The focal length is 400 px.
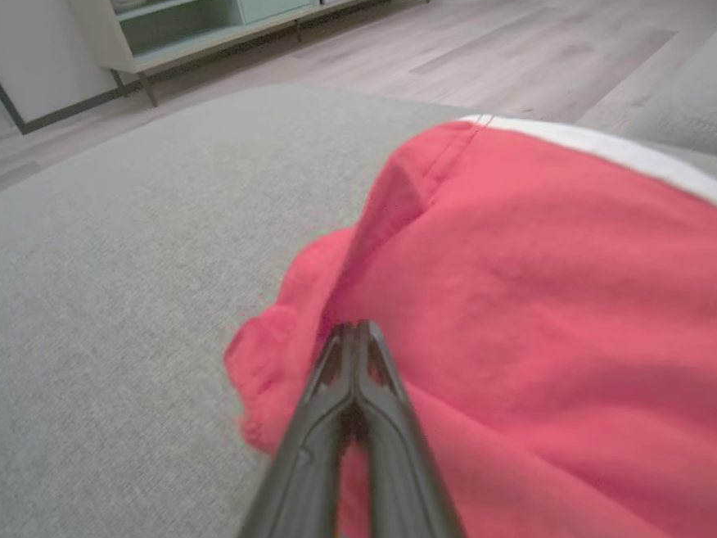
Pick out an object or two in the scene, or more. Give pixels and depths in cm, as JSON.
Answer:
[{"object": "garment", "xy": [603, 303], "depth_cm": 10.0}]

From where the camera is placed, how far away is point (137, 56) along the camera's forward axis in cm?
169.5

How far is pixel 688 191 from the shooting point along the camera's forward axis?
125 millimetres

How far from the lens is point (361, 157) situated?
0.910 ft

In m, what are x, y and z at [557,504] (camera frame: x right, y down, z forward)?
(0.038, 0.044, 0.072)

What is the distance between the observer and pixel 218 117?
0.402 m

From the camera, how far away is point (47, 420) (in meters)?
0.155

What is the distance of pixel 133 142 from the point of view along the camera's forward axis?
15.36 inches

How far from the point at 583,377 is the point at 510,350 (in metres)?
0.016

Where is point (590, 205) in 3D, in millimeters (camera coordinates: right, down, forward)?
(65, -18, 116)

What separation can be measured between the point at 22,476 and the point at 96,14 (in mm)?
1960

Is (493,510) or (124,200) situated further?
(124,200)

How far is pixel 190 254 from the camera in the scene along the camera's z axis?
0.716 ft

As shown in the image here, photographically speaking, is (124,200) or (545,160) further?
(124,200)

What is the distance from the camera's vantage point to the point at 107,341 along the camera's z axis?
181 mm

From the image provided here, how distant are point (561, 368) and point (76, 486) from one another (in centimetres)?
16.1

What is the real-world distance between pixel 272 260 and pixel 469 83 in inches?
59.38

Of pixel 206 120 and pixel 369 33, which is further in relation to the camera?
pixel 369 33
